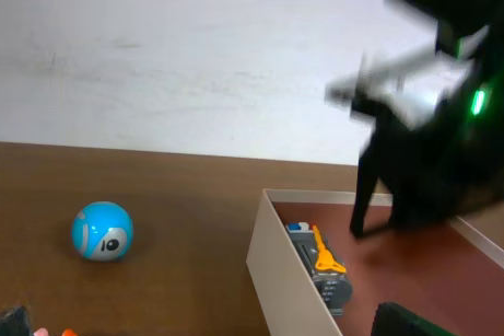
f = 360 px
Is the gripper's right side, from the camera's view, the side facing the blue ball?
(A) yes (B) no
(B) no
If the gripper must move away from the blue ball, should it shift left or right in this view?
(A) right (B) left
(A) right
